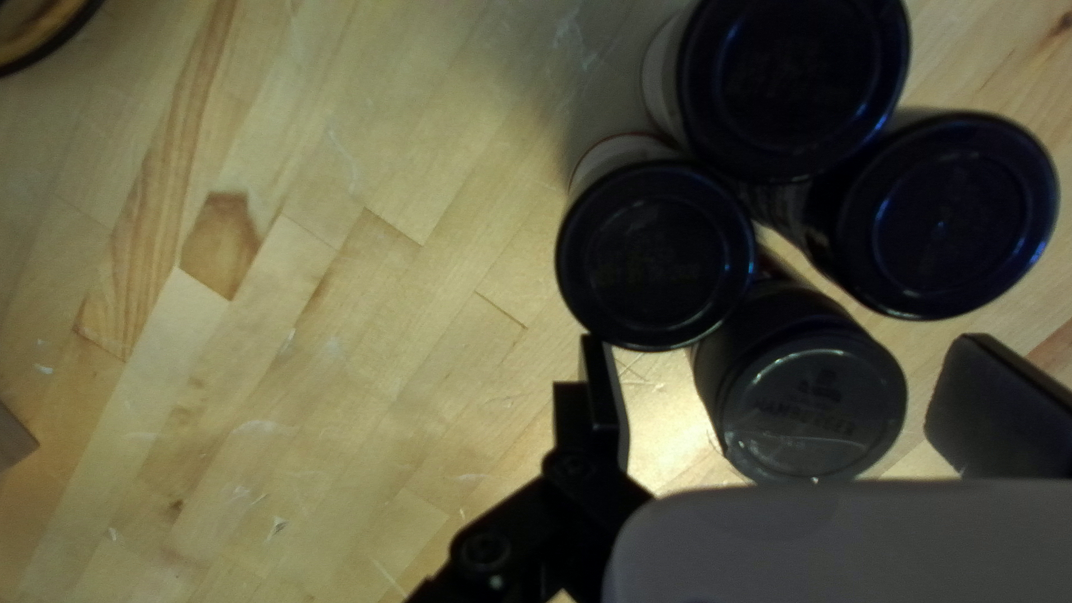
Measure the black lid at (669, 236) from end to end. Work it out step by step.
Physical span ≈ 4.2 cm
Edge pixels: (588, 328), (717, 183)
Span in pixels = √((717 - 588)² + (328 - 183)²) = 194 px
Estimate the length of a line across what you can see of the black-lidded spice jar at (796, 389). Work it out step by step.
Physical span ≈ 4.4 cm
Edge pixels: (738, 470), (850, 317)
Span in pixels = √((850 - 738)² + (470 - 317)²) = 190 px
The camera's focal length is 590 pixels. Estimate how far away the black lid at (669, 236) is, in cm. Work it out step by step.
Distance from the camera = focal length × physical span / span in pixels = 590 × 4.2 / 194 = 12.8 cm
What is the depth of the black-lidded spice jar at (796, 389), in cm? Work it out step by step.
Distance from the camera = focal length × physical span / span in pixels = 590 × 4.4 / 190 = 13.7 cm
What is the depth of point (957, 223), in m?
0.122
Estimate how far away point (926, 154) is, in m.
0.118
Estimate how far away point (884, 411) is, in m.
0.133
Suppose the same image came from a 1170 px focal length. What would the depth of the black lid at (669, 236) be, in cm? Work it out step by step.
Distance from the camera = focal length × physical span / span in pixels = 1170 × 4.2 / 194 = 25.3 cm
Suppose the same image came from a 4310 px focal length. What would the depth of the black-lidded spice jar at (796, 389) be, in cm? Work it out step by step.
Distance from the camera = focal length × physical span / span in pixels = 4310 × 4.4 / 190 = 99.8 cm
